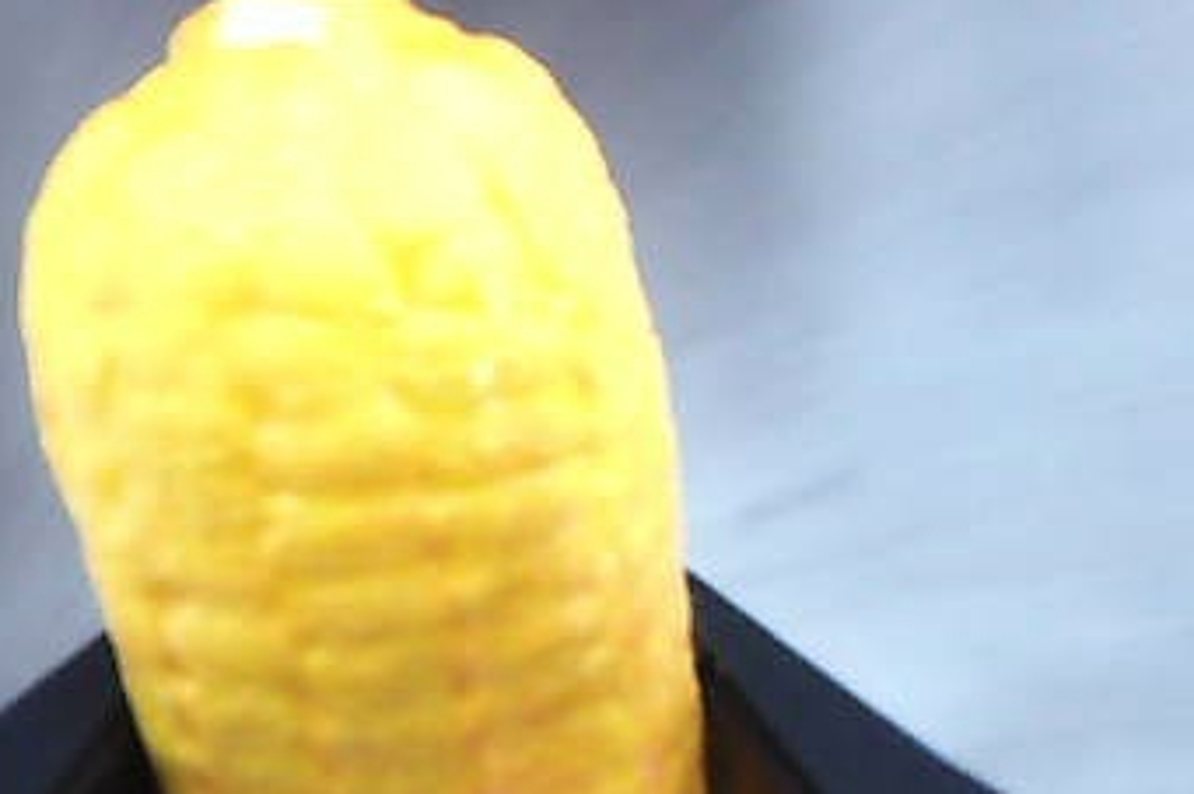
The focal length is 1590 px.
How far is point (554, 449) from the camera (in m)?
0.099
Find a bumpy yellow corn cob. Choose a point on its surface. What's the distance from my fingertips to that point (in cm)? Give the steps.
Where the fingertips would meet: pixel (435, 624), depth ≈ 13.3 cm
Bumpy yellow corn cob: pixel (372, 547), depth ≈ 9.7 cm
Forward = object depth − fingertip depth = 9.7 − 13.3 = -3.6 cm
Right of the fingertips ≈ -0.4 cm
Down from the fingertips ≈ -1.2 cm
Distance = √(forward² + right² + down²) = √((-3.6)² + (-0.4)² + (-1.2)²) = 3.8 cm
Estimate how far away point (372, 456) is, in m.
0.095
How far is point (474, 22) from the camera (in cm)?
19.3
